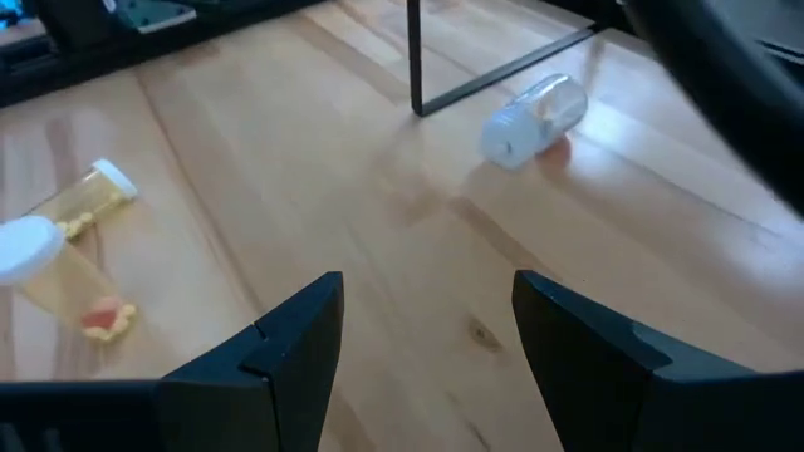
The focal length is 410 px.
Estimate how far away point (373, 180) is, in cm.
24.3
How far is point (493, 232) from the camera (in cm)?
21.0
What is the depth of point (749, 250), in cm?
19.1
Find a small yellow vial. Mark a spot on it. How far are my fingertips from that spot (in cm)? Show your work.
Where the fingertips would meet: at (439, 290), depth ≈ 10.9 cm
Small yellow vial: at (45, 269), depth ≈ 14.6 cm
Ahead = object depth - fingertip depth = 14.6 - 10.9 = 3.7 cm
Right of the fingertips ≈ -14.0 cm
Down from the fingertips ≈ -0.1 cm
Straight-line distance = √(ahead² + right² + down²) = √(3.7² + (-14.0)² + (-0.1)²) = 14.5 cm
